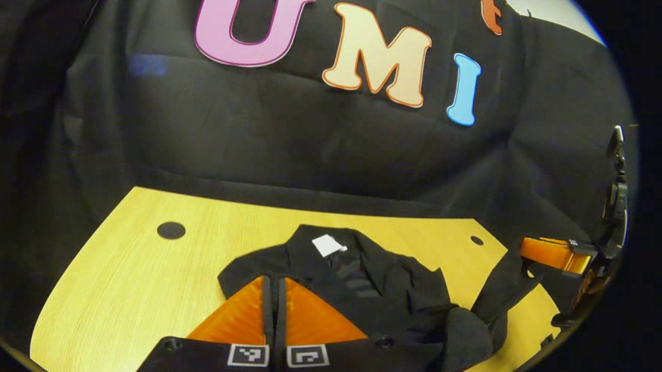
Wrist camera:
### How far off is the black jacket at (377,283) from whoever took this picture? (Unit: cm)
Approximately 35 cm.

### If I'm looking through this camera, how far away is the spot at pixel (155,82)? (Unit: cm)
It's 44 cm away.

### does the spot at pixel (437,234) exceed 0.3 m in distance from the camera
yes

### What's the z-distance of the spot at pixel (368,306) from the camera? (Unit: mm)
Estimated at 301 mm.

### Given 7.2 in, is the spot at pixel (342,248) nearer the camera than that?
no

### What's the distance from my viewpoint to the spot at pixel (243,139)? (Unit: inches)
It's 23 in away.

